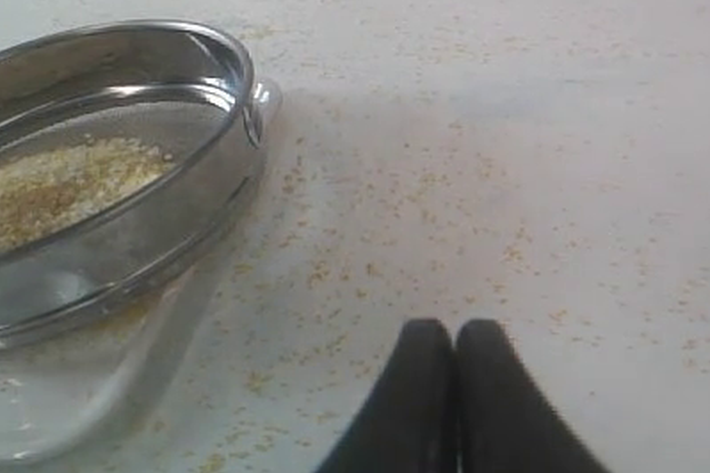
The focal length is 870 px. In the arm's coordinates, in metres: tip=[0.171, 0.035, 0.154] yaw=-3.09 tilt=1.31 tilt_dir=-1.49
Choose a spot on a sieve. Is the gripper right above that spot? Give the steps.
Sieve: at (100, 50)
Going straight down, the gripper lands: below the picture
Gap right in the picture ≈ -0.202 m
Gap up in the picture ≈ 0.367 m
Picture right, in the arm's axes = (cos(yaw), sin(yaw)) = (cos(-3.09), sin(-3.09)) = (-0.999, -0.052)
Picture up, in the arm's axes = (-sin(yaw), cos(yaw)) = (0.052, -0.999)
Move = gap right × picture right + gap up × picture up = -0.202 × (-0.999, -0.052) + 0.367 × (0.052, -0.999) = (0.221, -0.356) m
Target = tip + move = (0.171, 0.035) + (0.221, -0.356) = (0.392, -0.321) m
Distance to move = √(0.221² + (-0.356)²) = 0.419 m
Lined up (within 0.02 m)? 0.419 ≥ 0.02, so no
